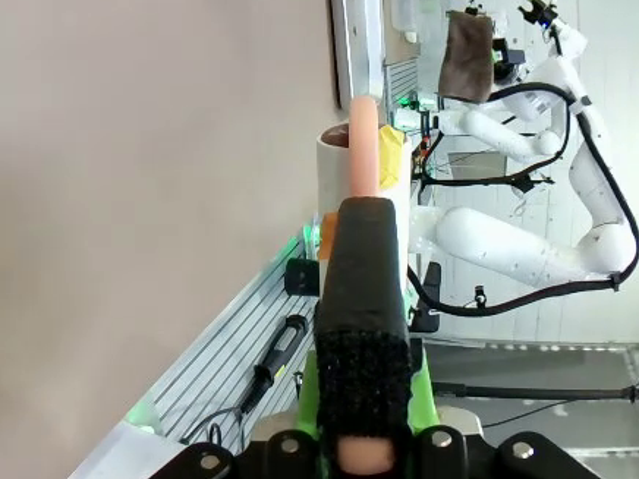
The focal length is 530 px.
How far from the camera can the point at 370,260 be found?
131 mm

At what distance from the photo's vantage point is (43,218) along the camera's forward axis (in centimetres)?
29.9

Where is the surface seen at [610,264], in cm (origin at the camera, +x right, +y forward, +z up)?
(62.6, 103.0, -6.1)

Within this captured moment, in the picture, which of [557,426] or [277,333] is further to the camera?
[557,426]

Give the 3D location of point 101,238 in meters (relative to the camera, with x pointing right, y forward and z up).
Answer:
(-0.153, 0.354, 0.000)

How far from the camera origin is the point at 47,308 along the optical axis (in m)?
0.306

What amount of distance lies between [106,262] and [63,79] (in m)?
0.132

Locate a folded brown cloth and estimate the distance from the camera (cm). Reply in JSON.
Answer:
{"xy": [468, 56], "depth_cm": 90.7}

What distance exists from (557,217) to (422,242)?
3033mm

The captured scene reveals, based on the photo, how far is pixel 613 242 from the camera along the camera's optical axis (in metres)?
1.023

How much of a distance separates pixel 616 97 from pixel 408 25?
203.6 centimetres

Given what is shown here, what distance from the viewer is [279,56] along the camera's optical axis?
24.99 inches

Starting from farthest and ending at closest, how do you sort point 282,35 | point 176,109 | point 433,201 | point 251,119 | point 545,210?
point 545,210 → point 433,201 → point 282,35 → point 251,119 → point 176,109

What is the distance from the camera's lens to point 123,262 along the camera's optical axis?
37.9 centimetres

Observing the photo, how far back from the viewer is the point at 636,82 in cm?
328.5

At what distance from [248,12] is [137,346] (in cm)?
37.0

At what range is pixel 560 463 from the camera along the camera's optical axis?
3.56 inches

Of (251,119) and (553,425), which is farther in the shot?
(553,425)
